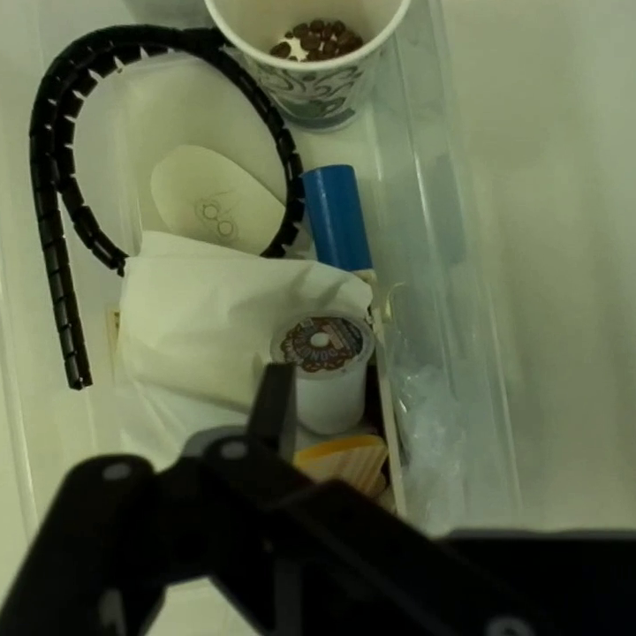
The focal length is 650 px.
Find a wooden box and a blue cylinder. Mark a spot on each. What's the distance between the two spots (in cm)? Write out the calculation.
Wooden box: pixel (394, 433), depth: about 31.1 cm
Blue cylinder: pixel (337, 216), depth: about 35.2 cm
Offset in the image plane: about 11.4 cm
Depth offset = 35.2 - 31.1 = 4.1 cm
Straight-line distance = sqrt(offset in the image plane^2 + depth offset^2) = sqrt(11.4^2 + 4.1^2) = 12.1 cm
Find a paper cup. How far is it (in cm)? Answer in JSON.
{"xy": [314, 89], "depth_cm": 29.0}
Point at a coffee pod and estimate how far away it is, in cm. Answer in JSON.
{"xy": [331, 393], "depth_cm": 30.0}
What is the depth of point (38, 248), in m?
0.379
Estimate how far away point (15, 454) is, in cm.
37.7
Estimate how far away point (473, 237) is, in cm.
37.7
